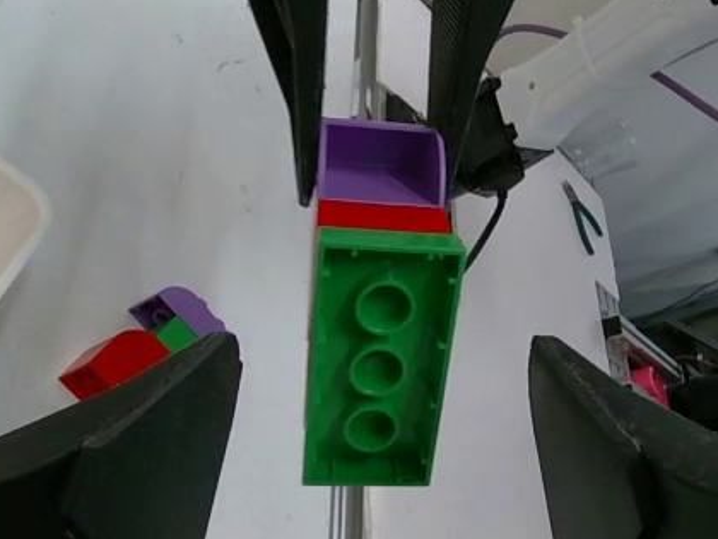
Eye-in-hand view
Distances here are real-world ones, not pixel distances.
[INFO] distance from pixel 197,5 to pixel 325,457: 18.2 inches
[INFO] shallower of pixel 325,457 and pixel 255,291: pixel 325,457
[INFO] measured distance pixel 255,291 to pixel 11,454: 15.4 inches
